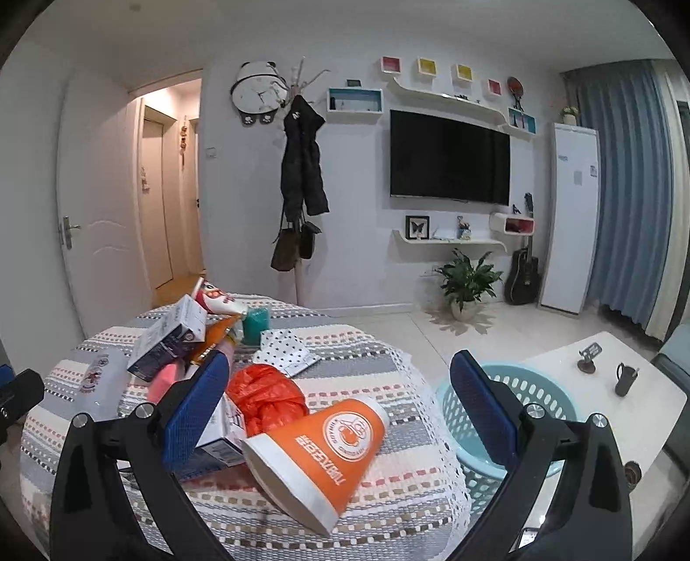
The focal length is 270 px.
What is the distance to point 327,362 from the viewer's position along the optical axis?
1.169ft

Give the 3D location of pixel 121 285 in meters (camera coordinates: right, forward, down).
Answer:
(-1.814, 1.635, 0.039)

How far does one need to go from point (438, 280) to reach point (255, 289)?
4.704 feet

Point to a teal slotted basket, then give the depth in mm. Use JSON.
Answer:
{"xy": [558, 392], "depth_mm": 341}

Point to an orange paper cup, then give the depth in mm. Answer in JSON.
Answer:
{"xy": [326, 446], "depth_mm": 171}

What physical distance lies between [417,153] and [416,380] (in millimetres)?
1779

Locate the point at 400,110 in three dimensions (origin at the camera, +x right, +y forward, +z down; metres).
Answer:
(0.391, 1.602, -1.194)

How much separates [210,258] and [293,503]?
6.444 ft

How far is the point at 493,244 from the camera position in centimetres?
203.0

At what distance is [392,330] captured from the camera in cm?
185.9

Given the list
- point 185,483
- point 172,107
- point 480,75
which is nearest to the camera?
point 185,483

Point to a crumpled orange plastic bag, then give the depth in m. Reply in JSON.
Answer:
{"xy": [267, 396], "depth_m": 0.229}

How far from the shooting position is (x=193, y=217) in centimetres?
304.0

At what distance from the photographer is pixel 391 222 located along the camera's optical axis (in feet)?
6.26

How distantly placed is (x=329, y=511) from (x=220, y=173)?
195.7cm

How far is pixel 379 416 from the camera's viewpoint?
0.22m

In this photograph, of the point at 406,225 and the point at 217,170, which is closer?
the point at 217,170

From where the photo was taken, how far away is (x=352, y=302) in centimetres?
206.3

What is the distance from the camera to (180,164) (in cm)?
268.2

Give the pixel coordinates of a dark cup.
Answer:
(625, 379)

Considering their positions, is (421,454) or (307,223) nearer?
(421,454)
